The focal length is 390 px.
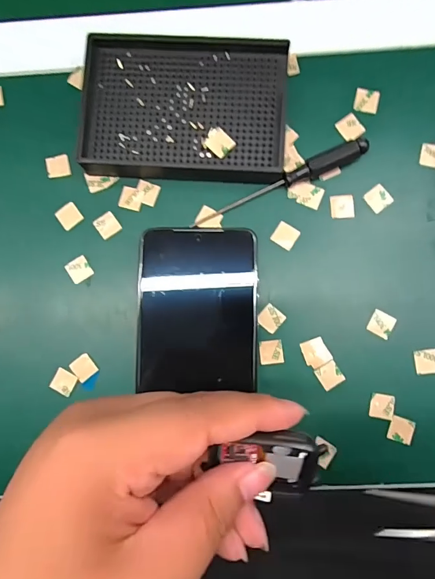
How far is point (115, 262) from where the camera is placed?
0.27m

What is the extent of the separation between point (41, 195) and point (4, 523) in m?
0.22

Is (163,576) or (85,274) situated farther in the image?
(85,274)

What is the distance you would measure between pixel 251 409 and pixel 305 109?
0.22 metres

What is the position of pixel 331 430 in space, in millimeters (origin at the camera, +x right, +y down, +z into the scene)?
(75, 93, 259)

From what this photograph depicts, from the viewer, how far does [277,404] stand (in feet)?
0.50

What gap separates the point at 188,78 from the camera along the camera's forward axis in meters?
0.27

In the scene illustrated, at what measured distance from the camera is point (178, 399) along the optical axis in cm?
14.1

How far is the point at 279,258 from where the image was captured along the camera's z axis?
27.0 centimetres

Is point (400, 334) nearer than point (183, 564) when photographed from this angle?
No

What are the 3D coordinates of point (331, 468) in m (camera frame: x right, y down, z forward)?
(0.075, 0.117, 0.257)

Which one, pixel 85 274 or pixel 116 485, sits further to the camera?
pixel 85 274

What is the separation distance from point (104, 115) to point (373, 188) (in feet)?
0.63

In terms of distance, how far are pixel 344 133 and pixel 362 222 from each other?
64 mm

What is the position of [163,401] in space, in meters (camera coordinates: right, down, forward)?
(-0.019, 0.040, 0.140)

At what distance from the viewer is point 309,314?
0.874 feet

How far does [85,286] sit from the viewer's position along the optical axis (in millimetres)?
276

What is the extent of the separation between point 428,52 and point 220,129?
15.9cm

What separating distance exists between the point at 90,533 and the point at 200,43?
0.29 meters

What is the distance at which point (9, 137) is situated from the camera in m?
0.29

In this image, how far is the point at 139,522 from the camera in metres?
0.14
